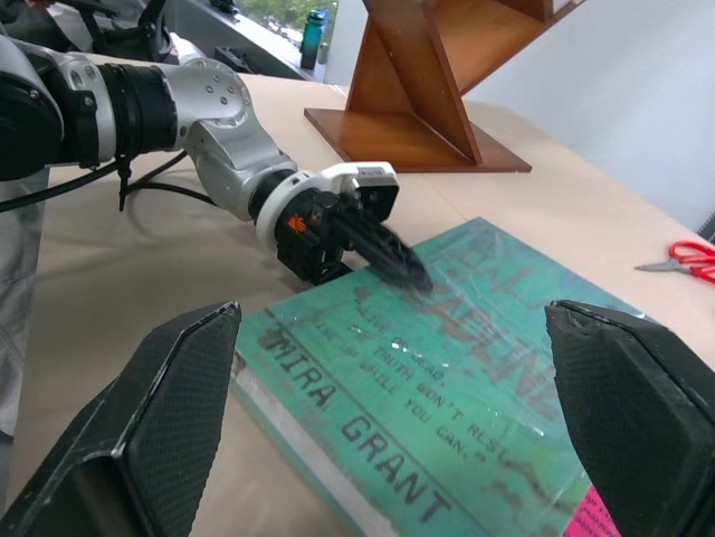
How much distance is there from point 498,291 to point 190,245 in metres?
0.227

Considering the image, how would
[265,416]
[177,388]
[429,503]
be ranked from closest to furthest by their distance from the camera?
[177,388] < [429,503] < [265,416]

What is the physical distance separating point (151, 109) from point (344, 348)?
193 millimetres

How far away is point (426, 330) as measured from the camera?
25.8 cm

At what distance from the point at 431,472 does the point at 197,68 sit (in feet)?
0.941

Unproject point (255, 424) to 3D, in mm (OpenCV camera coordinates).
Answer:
(-53, 85, 241)

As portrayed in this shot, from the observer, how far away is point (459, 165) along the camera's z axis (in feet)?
1.845

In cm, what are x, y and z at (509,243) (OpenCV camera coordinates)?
(12.4, -2.0, 34.5)

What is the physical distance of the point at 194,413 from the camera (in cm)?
7.5

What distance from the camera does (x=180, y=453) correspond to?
0.070 metres

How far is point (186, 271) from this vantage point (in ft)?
1.022

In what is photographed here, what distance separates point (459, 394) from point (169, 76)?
0.870 feet

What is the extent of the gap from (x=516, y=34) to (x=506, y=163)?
17.0 cm

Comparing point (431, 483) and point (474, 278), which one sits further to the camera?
point (474, 278)

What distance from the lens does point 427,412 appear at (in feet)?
0.708

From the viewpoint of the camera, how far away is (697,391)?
6.2cm

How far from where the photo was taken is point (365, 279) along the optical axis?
27.7 centimetres

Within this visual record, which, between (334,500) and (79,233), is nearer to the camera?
(334,500)

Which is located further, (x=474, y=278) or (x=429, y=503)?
(x=474, y=278)

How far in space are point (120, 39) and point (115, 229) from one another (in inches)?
42.34

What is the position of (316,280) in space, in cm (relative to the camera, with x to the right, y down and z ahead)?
(-2.4, 0.7, 29.8)

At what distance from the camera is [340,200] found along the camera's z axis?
28.8cm

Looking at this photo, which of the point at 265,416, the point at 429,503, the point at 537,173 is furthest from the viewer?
the point at 537,173
